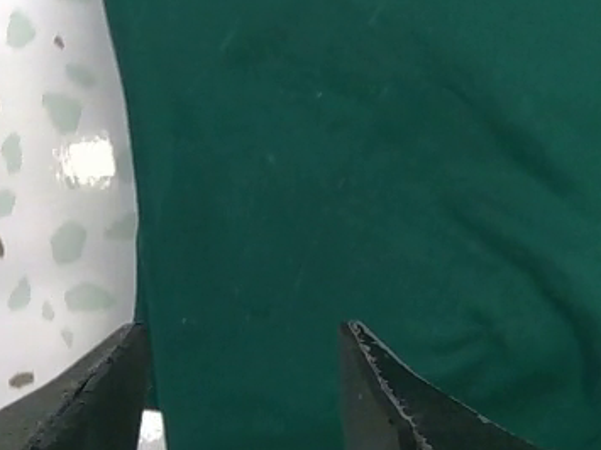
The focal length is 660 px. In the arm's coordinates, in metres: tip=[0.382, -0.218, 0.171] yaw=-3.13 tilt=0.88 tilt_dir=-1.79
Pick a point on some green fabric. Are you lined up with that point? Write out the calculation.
Green fabric: pixel (413, 110)
Where the gripper would land if lowered straight down: (179, 288)
Offset right in the image ≈ 0.094 m
Offset up in the image ≈ 0.071 m
Image right, in the arm's axes = (cos(yaw), sin(yaw)) = (cos(-3.13), sin(-3.13)) = (-1.000, -0.012)
Image up, in the arm's axes = (-sin(yaw), cos(yaw)) = (0.012, -1.000)
Move = offset right × image right + offset up × image up = 0.094 × (-1.000, -0.012) + 0.071 × (0.012, -1.000) = (-0.093, -0.072) m
Target = tip + move = (0.382, -0.218) + (-0.093, -0.072) = (0.289, -0.290) m
Length of the move = √((-0.093)² + (-0.072)²) = 0.118 m
Lined up (within 0.02 m)? 0.118 ≥ 0.02, so no
